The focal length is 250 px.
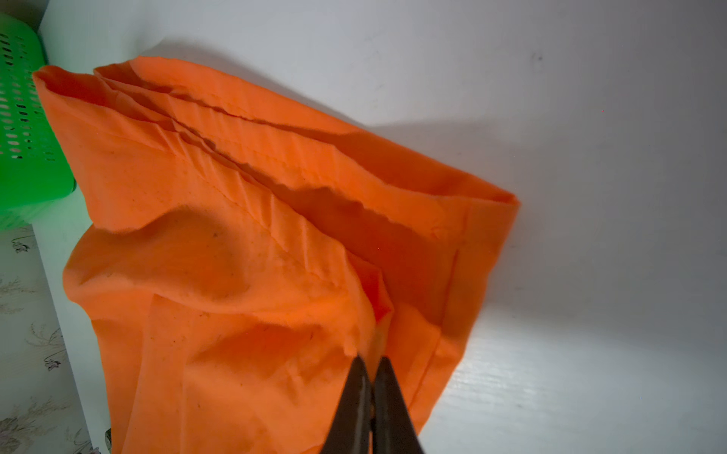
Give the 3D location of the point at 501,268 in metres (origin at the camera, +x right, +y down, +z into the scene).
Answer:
(0.054, 0.016, 0.099)

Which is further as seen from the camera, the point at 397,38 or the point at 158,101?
the point at 158,101

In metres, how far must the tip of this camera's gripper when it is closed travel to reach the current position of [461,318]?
0.045

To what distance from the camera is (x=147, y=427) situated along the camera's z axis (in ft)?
0.787

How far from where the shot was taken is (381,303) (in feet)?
0.377

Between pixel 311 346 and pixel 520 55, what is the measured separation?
0.151 m

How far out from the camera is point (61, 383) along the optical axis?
537 mm

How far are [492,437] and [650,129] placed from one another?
12.2 cm

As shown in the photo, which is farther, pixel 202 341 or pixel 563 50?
pixel 202 341

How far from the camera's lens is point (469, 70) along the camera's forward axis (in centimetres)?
9.4

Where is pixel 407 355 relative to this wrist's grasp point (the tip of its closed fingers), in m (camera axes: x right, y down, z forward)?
(0.019, 0.004, 0.021)

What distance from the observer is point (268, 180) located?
14.5cm

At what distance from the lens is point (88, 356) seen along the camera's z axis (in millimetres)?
434

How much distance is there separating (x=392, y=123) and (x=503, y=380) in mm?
110

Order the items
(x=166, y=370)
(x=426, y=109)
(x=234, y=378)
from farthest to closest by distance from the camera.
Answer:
(x=166, y=370) → (x=234, y=378) → (x=426, y=109)

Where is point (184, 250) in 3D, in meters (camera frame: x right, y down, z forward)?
(-0.129, 0.017, 0.183)

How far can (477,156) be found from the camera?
9.6 cm

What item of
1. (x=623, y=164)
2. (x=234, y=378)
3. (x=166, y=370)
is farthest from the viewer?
(x=166, y=370)

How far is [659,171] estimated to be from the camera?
0.248 ft

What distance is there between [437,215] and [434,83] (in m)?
0.049

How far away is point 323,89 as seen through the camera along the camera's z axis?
0.124m

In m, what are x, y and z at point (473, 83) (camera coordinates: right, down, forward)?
(0.040, -0.049, 0.094)

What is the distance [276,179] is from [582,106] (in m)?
0.133

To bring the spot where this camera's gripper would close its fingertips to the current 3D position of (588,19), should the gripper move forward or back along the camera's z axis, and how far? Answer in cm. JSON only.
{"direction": "back", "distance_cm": 1.8}

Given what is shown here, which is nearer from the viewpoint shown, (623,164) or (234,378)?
(623,164)

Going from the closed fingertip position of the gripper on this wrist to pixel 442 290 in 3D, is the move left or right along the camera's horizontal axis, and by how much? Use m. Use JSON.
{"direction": "right", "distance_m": 0.033}

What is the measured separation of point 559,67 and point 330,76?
0.090 meters
